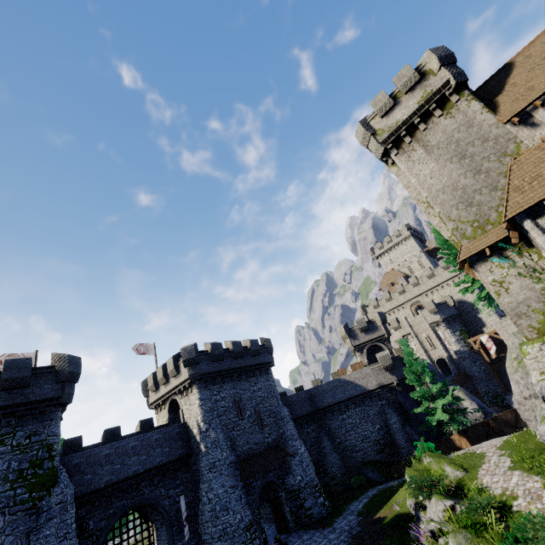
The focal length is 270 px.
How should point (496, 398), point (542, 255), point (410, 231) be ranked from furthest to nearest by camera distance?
1. point (410, 231)
2. point (496, 398)
3. point (542, 255)

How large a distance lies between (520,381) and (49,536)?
30.0 meters

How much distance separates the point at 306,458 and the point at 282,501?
4.20 metres

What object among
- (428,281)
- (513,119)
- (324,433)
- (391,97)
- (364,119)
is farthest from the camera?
(428,281)

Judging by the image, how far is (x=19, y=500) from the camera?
1505 centimetres

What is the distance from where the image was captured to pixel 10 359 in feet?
56.3

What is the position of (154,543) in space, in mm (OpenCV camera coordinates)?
(-9562, 21990, 22094)

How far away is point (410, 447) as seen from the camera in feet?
95.0

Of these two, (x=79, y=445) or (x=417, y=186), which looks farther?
(x=79, y=445)

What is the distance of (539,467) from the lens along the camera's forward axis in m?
13.3

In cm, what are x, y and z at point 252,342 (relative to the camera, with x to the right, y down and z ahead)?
(-227, 798, 3097)

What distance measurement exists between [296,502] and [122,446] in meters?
16.1

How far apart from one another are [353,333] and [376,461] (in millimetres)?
15449

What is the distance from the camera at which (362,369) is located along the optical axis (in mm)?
33969

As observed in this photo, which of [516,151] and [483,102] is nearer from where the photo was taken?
[516,151]

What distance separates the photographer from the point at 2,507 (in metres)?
14.6

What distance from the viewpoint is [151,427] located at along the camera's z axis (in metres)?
27.1

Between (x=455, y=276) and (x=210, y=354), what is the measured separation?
44.6 metres

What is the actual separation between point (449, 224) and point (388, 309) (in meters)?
40.5

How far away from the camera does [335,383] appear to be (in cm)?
3425

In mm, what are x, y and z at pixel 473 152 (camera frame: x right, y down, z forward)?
(13326, -7973, 18031)

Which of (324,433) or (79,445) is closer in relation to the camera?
(79,445)

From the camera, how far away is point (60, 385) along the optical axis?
18.5 metres
